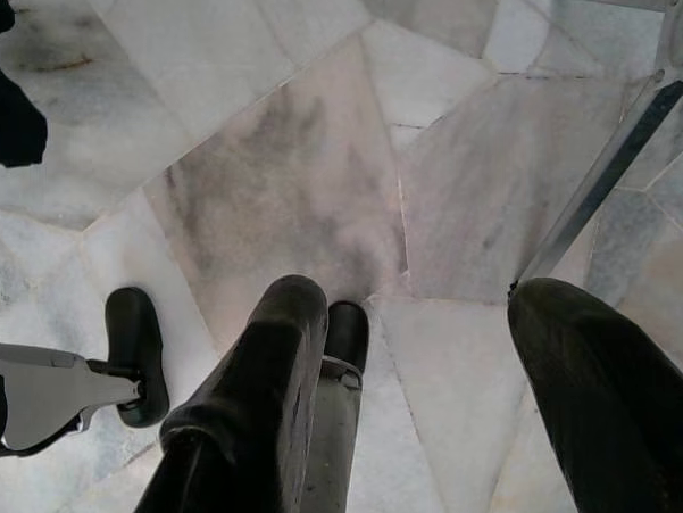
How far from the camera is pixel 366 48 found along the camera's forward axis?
25.01 inches

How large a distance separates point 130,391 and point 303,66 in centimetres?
47.9

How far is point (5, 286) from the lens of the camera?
66.8 centimetres

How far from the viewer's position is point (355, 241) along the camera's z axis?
637mm

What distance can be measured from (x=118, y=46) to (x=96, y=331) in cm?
40.6

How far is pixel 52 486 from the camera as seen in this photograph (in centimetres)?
66.3

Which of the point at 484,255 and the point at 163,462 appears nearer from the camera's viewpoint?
the point at 163,462

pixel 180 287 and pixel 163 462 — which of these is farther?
pixel 180 287

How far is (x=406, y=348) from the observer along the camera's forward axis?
635 millimetres

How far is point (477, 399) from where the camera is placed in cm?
63.1

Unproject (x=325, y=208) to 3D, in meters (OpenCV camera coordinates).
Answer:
(-0.021, -0.065, 0.639)

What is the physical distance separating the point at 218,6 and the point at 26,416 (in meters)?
0.558

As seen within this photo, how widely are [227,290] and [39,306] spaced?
27.5 cm

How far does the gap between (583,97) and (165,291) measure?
24.96 inches

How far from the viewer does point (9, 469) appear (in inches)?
26.31

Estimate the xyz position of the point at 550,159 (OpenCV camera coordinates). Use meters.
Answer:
(0.284, -0.130, 0.622)

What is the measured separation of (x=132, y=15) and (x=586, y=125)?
2.136ft

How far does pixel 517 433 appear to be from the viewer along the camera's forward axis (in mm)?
629

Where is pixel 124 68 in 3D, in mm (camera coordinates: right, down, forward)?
(-307, -265, 657)

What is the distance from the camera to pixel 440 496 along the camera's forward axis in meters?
0.637
